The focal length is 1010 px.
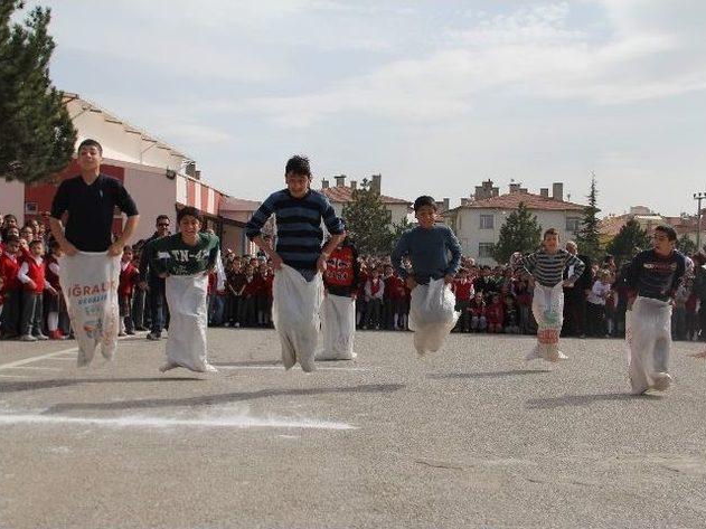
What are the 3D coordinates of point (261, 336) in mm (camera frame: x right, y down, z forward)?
(-1684, 1314, 18534)

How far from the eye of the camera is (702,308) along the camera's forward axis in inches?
953

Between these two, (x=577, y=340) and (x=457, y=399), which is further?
(x=577, y=340)

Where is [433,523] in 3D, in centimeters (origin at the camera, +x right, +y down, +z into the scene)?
(37, 121, 469)

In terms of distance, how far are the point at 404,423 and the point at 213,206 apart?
48568 mm

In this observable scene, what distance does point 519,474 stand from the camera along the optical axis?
19.1 feet

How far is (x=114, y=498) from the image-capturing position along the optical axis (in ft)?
16.3

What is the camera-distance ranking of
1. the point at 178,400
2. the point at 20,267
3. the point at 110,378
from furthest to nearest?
1. the point at 20,267
2. the point at 110,378
3. the point at 178,400

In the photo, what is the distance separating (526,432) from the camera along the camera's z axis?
23.9 feet

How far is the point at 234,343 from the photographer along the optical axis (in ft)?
52.6

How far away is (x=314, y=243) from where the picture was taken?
31.7 ft

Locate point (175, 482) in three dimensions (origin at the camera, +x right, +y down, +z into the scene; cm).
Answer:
(-94, 115, 533)

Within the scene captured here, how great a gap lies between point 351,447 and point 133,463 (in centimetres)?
140

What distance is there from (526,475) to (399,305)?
20158 millimetres

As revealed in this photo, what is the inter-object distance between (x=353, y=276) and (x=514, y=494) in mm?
8719

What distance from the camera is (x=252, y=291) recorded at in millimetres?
24660

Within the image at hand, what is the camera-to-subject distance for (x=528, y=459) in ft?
20.6

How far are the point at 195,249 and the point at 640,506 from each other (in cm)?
629

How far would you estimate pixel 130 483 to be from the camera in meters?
5.28

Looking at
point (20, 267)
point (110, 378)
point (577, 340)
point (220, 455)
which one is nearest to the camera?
point (220, 455)

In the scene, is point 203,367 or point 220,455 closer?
point 220,455

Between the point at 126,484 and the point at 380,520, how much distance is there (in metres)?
1.41
